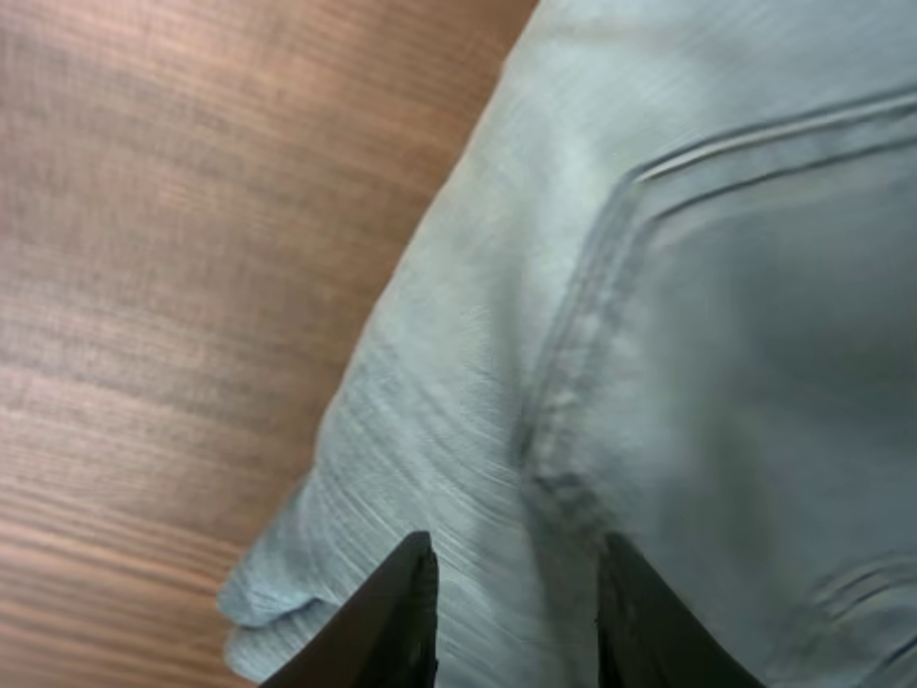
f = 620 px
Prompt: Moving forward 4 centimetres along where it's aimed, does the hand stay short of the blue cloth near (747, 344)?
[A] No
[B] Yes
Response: B

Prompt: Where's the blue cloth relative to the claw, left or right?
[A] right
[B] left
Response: A

